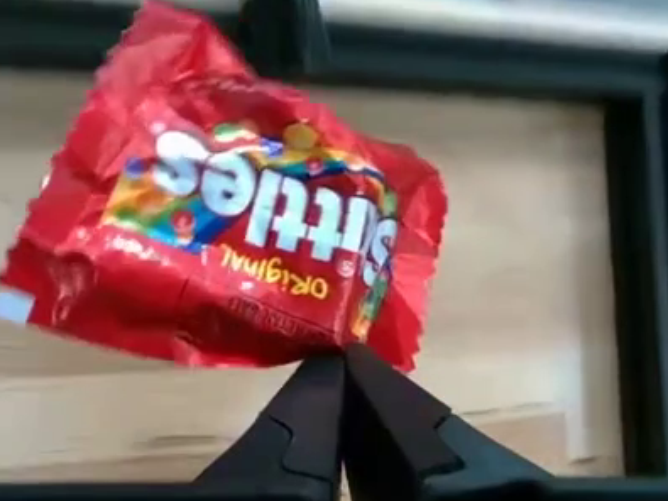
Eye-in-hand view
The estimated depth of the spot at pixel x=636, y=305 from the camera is 22.5 cm.
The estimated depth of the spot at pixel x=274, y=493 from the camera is 3.4 cm.
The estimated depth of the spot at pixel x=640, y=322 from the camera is 22.3 cm.
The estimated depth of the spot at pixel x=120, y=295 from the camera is 8.5 cm.
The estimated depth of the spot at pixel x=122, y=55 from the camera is 8.9 cm.
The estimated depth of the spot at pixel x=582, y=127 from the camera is 23.4 cm.
